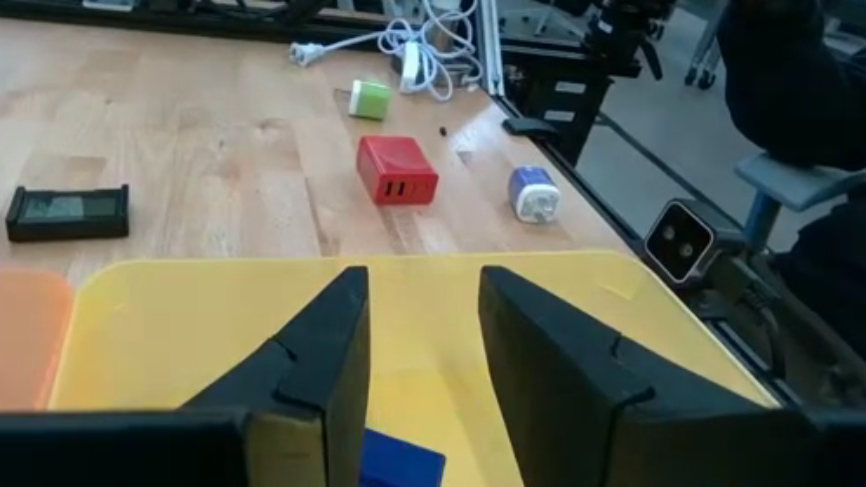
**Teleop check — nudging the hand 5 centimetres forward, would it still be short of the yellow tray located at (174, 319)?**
yes

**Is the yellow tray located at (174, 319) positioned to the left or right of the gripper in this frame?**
left

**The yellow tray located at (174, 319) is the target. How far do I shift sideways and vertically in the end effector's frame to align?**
left by 9.0 centimetres, down by 7.4 centimetres

